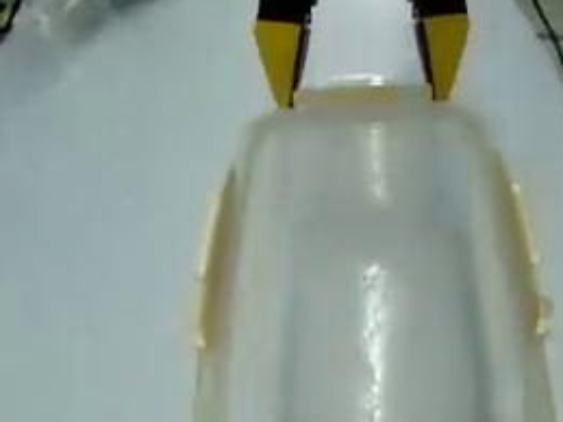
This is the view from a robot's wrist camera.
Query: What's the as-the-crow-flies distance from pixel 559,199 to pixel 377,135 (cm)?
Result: about 17.7 cm
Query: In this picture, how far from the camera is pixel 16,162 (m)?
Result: about 0.480 m
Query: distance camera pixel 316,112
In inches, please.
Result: about 8.3 in
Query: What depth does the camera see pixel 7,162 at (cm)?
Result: about 48.8 cm
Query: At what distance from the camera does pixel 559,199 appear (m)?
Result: about 0.291 m
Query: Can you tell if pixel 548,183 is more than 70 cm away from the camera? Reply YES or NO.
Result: NO
